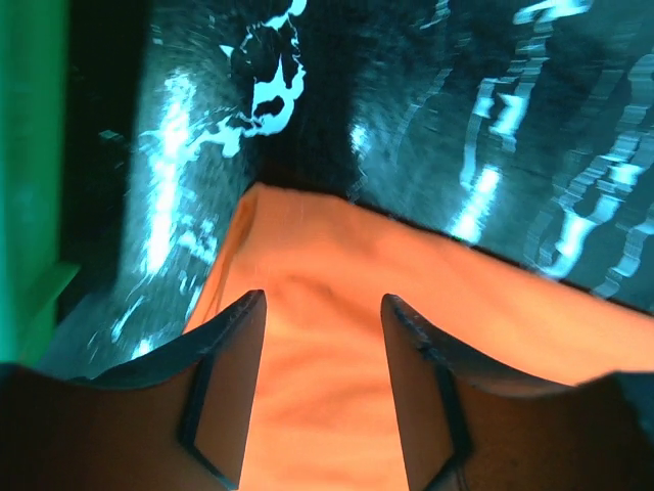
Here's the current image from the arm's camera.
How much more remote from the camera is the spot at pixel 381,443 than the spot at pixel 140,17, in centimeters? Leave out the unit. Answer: 12.0
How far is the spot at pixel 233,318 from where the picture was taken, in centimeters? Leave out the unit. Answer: 11.0
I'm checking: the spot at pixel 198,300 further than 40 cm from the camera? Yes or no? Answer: no
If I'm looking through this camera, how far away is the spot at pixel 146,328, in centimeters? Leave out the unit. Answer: 18.6
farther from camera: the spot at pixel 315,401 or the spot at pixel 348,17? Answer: spot at pixel 315,401
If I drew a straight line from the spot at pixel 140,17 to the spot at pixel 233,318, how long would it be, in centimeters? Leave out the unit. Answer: 10.1
